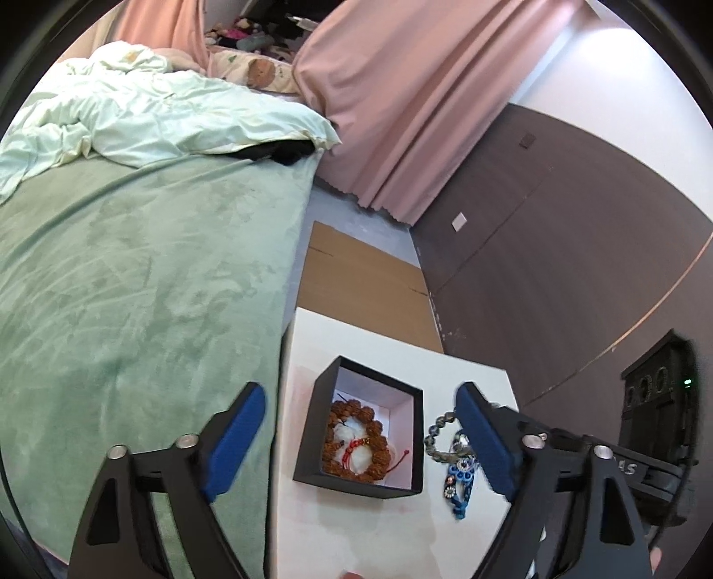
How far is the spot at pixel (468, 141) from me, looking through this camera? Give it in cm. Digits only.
131.8
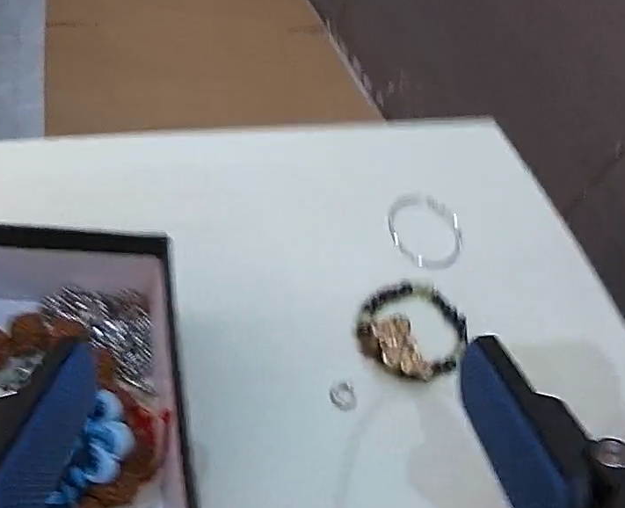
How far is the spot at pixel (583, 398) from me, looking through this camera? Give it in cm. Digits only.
30.2
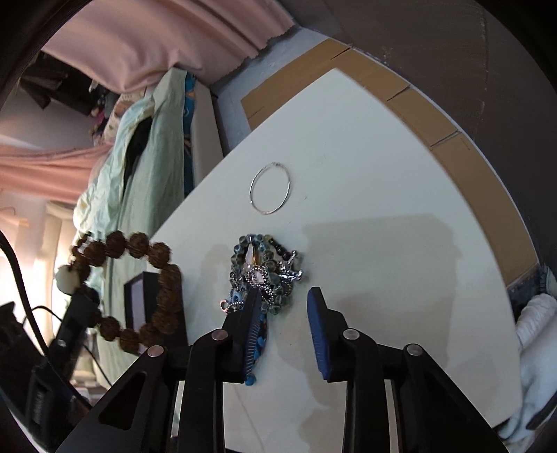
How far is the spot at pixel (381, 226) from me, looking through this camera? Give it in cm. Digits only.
13.5
